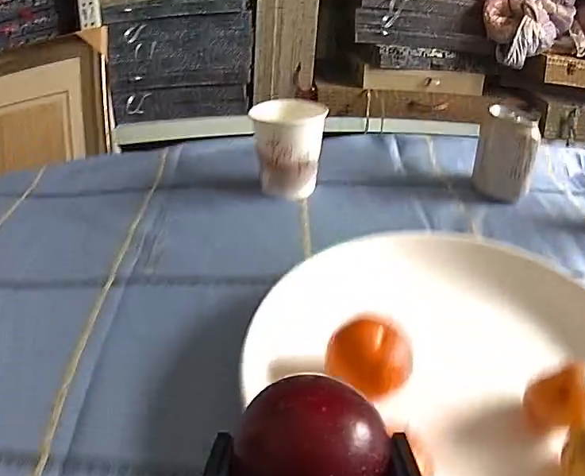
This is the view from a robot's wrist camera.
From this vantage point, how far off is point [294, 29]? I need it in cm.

123.7

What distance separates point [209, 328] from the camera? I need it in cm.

31.9

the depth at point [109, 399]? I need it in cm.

26.6

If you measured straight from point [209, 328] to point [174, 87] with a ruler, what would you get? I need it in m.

1.094

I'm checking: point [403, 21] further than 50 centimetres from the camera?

Yep

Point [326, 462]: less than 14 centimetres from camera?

Yep

